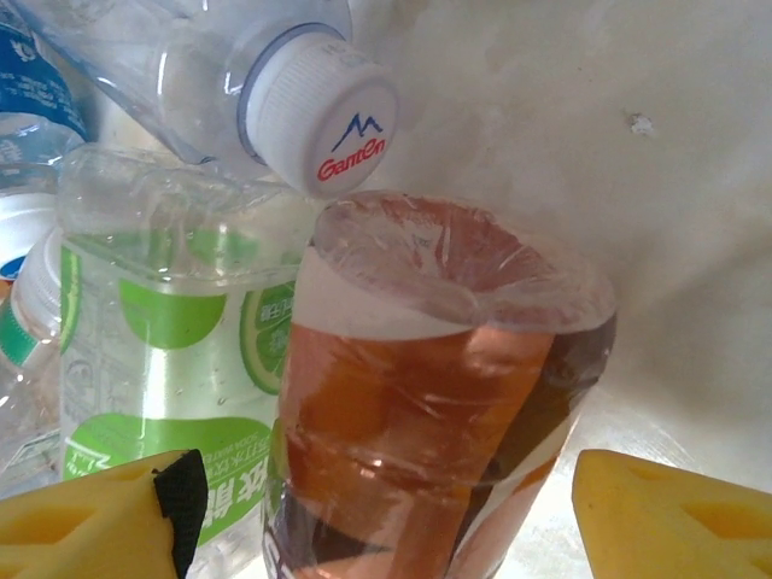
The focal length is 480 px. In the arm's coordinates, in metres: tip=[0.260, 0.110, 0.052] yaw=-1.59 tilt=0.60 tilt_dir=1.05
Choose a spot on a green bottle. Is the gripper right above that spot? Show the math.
Green bottle: at (157, 398)
Spot straight below the gripper: (389, 473)
Offset right in the picture: about -0.052 m
Offset up in the picture: about 0.009 m
Picture right, in the arm's axes = (cos(yaw), sin(yaw)) = (cos(-1.59), sin(-1.59)) = (-0.019, -1.000)
Picture up, in the arm's axes = (-sin(yaw), cos(yaw)) = (1.000, -0.019)
Move = offset right * picture right + offset up * picture up = -0.052 * (-0.019, -1.000) + 0.009 * (1.000, -0.019) = (0.010, 0.052) m
New position = tip + move = (0.260, 0.110) + (0.010, 0.052) = (0.270, 0.162) m
Length of the move = sqrt(0.010^2 + 0.052^2) = 0.053 m
Lined up (within 0.02 m)? 0.053 >= 0.02, so no
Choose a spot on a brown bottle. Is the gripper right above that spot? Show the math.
Brown bottle: at (446, 386)
Spot straight below the gripper: (389, 473)
Offset right in the picture: about 0.019 m
Offset up in the picture: about 0.028 m
Picture right, in the arm's axes = (cos(yaw), sin(yaw)) = (cos(-1.59), sin(-1.59)) = (-0.019, -1.000)
Picture up, in the arm's axes = (-sin(yaw), cos(yaw)) = (1.000, -0.019)
Move = offset right * picture right + offset up * picture up = 0.019 * (-0.019, -1.000) + 0.028 * (1.000, -0.019) = (0.028, -0.020) m
New position = tip + move = (0.260, 0.110) + (0.028, -0.020) = (0.288, 0.090) m
Length of the move = sqrt(0.028^2 + (-0.020)^2) = 0.034 m
Lined up (within 0.02 m)? 0.034 >= 0.02, so no
